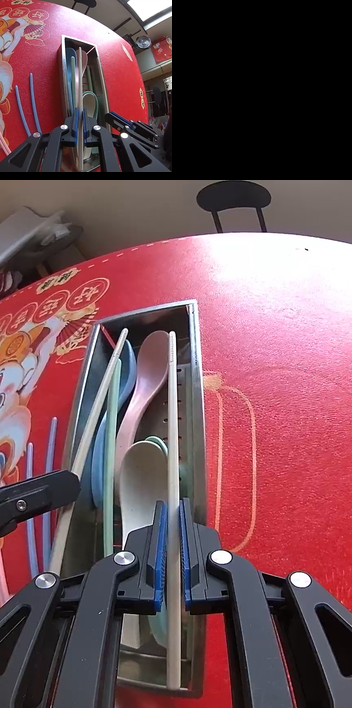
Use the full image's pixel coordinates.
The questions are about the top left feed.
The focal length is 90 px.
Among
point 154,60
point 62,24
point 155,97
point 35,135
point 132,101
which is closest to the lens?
point 35,135

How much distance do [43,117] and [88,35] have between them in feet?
0.97

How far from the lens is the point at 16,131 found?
10.0cm

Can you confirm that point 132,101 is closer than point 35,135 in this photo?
No

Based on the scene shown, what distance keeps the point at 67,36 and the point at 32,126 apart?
7.48 inches

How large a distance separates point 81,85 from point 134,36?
5.633ft

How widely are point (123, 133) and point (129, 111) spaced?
0.27 meters

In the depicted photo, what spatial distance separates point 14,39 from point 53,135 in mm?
214

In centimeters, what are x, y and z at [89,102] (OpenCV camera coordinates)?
(0.7, 3.2, 17.5)

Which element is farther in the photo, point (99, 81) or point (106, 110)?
point (99, 81)

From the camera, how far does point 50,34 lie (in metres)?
0.19

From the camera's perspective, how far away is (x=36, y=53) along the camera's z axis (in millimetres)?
161

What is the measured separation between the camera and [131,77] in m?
0.39

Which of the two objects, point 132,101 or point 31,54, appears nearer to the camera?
point 31,54

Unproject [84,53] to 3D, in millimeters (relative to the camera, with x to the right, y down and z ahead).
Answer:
(-3, -79, 205)

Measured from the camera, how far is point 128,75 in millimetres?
369

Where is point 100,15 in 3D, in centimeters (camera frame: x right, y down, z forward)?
(21.2, -95.2, 91.4)

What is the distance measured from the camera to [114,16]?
91.3 centimetres

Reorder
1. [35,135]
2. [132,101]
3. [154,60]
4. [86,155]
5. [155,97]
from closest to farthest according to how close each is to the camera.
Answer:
[35,135] < [86,155] < [132,101] < [155,97] < [154,60]

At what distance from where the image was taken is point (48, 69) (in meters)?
0.17

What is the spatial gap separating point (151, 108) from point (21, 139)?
3373 mm

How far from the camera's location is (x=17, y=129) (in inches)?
4.05

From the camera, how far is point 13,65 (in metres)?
0.12
